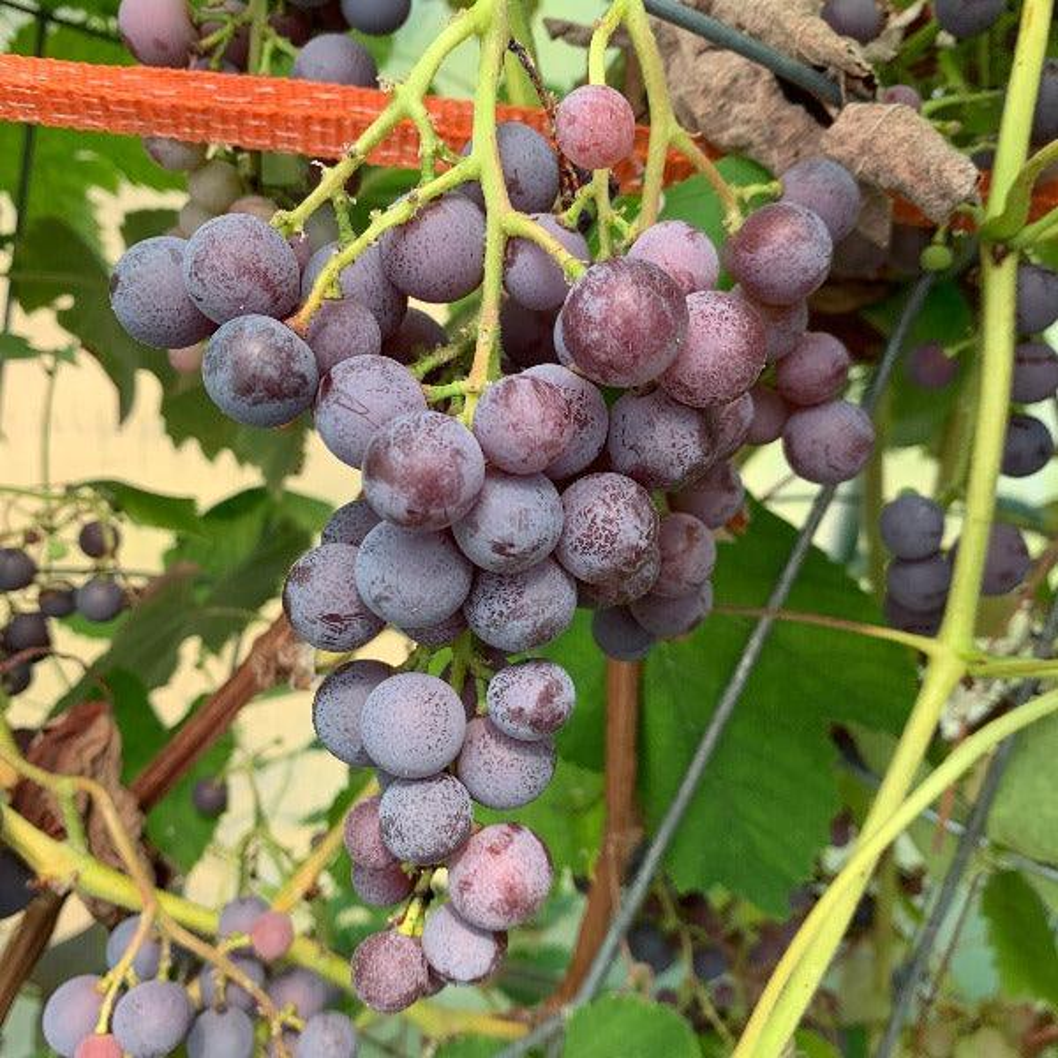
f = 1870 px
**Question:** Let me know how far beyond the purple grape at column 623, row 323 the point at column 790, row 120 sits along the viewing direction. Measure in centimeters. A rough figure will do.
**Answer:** 12 cm.

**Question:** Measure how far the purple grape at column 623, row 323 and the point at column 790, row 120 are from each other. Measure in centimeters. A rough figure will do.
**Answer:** The distance is about 14 cm.

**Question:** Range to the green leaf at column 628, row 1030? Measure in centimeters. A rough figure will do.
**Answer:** Looks like 44 cm.

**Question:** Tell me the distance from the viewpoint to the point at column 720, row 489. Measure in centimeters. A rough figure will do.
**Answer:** Close to 38 cm.

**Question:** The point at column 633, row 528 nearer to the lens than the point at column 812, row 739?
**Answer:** Yes.

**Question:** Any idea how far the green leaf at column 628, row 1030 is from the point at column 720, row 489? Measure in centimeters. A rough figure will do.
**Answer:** That's roughly 14 cm.

